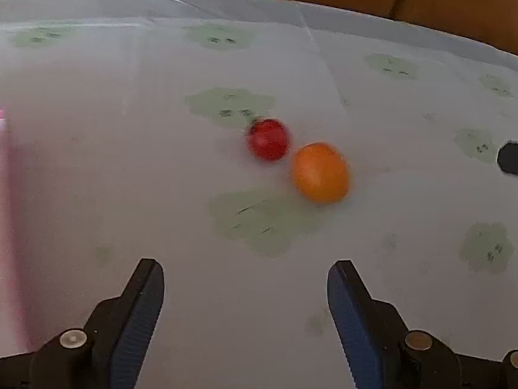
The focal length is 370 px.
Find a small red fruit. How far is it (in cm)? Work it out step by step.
Position in the image: (267, 139)
Edges: (246, 140), (290, 140)
Span in pixels = 290 - 246 = 44 px
True span ≈ 2.9 cm
Distance from the camera = focal length * true span / span in pixels = 370 * 2.9 / 44 = 24.4 cm
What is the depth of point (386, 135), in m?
0.286
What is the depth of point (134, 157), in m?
0.227
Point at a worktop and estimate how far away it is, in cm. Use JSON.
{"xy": [139, 171], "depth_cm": 22.1}
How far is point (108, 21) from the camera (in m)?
0.313
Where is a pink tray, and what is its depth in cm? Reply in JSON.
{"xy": [9, 207], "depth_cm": 18.4}
